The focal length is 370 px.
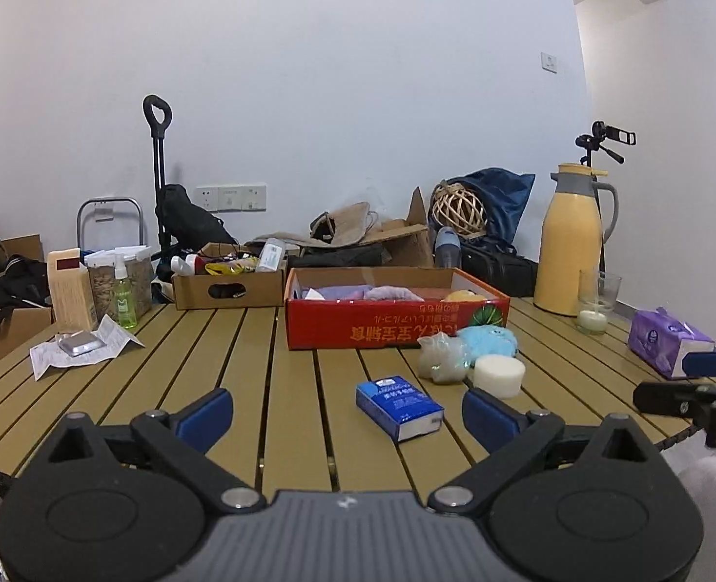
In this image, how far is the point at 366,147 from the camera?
1.209 m

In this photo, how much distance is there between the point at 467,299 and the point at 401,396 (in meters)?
0.286

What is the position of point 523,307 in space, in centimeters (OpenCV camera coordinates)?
(35.0, 3.4, 71.5)

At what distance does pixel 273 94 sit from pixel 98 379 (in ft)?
3.566

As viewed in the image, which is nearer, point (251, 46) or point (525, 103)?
point (251, 46)

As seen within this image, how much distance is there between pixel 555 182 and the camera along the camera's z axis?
1349 millimetres

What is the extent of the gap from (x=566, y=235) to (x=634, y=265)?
1.641 metres

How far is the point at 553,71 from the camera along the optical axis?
122.6cm

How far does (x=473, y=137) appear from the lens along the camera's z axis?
1.255 m

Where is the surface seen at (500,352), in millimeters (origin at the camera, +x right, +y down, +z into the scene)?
(180, 77, 432)

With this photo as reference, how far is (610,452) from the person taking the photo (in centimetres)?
7.2

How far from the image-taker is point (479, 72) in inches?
46.89

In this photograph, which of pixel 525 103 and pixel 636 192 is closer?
pixel 525 103

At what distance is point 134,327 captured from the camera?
54.7 centimetres

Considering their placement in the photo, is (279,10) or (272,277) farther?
(279,10)

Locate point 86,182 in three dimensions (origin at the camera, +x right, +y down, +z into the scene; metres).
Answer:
(-1.015, -0.419, 1.046)

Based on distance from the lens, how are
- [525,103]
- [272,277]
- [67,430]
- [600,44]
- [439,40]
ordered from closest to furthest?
[67,430] → [272,277] → [439,40] → [525,103] → [600,44]

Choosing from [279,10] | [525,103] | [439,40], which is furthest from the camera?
[525,103]

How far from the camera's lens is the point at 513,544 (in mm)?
44

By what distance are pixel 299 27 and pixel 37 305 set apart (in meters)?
1.214

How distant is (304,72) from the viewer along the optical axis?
3.624 ft

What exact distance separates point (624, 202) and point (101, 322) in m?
2.491

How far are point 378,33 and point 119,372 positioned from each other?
4.358ft
